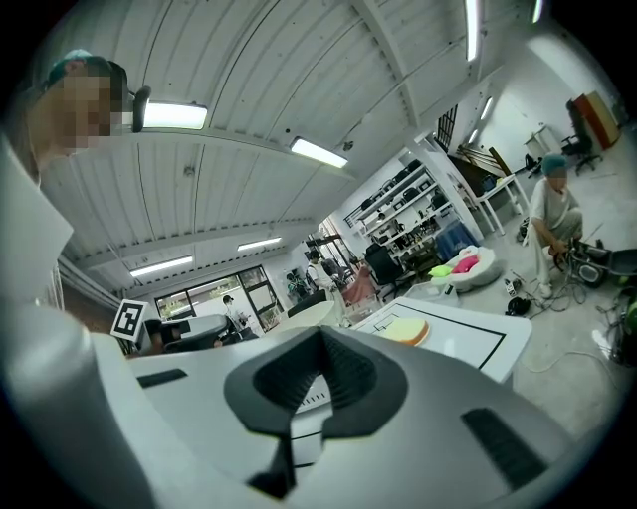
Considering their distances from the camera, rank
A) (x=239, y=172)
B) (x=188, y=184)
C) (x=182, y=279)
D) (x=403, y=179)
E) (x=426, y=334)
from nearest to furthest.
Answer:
(x=426, y=334) → (x=188, y=184) → (x=239, y=172) → (x=403, y=179) → (x=182, y=279)

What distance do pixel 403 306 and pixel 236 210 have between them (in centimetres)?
286.9

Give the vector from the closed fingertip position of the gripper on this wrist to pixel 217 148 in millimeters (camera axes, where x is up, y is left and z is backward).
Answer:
(1236, 1140, -1225)

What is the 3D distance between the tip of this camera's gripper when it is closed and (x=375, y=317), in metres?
0.625

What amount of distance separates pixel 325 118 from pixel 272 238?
9.110 ft

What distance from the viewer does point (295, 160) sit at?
191.3 centimetres

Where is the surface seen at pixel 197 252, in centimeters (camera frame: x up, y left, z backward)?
(-0.7, 266.4, -281.9)

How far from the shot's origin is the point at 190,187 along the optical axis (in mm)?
1539

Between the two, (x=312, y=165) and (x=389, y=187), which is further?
(x=389, y=187)

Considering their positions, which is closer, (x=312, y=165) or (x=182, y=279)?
(x=312, y=165)

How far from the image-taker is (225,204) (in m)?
2.228

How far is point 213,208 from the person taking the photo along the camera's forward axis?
213.4cm

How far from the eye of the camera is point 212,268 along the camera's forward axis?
3715 millimetres

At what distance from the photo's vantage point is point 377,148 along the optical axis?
2779 millimetres

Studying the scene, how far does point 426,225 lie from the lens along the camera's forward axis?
8.688 feet

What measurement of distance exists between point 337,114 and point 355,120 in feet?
1.343

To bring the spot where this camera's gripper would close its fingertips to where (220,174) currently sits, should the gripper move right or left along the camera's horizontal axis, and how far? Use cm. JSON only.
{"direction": "left", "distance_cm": 128.8}

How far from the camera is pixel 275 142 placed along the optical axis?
5.578 ft

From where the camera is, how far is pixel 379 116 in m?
1.929

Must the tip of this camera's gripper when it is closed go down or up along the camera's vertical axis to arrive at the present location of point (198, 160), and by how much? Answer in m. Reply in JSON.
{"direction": "up", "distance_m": 1.112}

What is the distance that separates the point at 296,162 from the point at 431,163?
2.567 m

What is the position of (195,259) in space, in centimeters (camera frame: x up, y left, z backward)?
(-19.8, 291.1, -300.9)

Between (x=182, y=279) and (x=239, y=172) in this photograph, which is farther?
(x=182, y=279)

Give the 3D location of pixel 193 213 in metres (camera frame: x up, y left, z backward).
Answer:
(0.609, 1.958, -1.941)

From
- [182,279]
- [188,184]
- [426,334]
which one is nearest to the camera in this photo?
[426,334]

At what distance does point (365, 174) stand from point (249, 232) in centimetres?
302.2

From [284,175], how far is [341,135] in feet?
3.867
